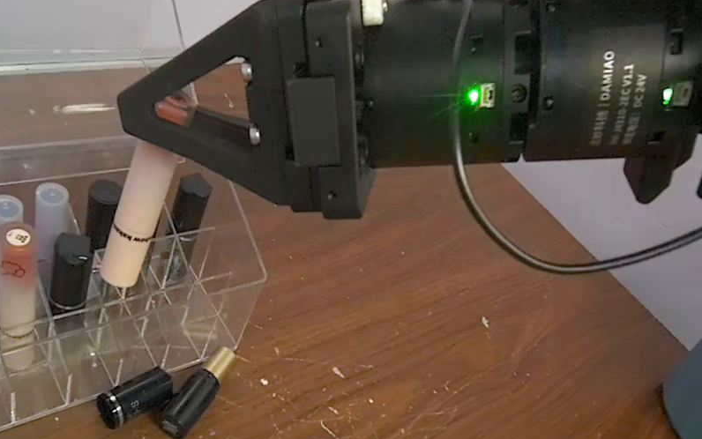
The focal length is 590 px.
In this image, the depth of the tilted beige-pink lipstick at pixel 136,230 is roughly 27.1 cm.
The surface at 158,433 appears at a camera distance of 33.2 cm.
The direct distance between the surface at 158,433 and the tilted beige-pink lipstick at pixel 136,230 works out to 12.9 cm.
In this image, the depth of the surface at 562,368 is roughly 52.4 cm.
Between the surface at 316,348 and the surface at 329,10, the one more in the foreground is the surface at 329,10.
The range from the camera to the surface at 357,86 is 20.8 cm.
